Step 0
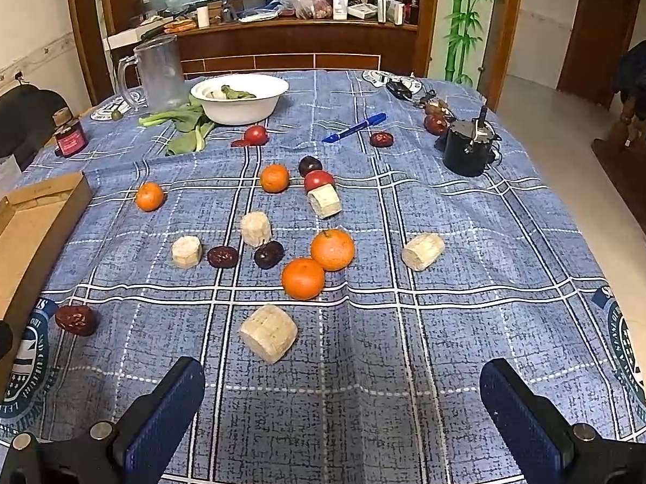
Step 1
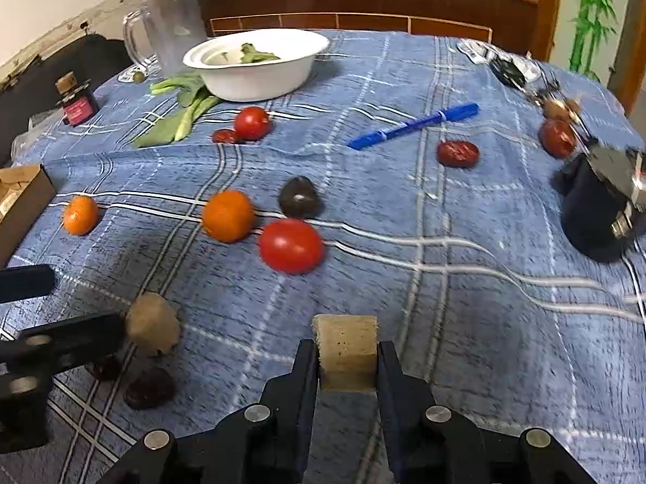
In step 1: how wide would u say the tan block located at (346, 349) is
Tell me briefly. Probably around 2.0 cm.
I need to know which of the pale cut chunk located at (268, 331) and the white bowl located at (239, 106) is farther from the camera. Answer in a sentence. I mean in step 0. The white bowl is further away.
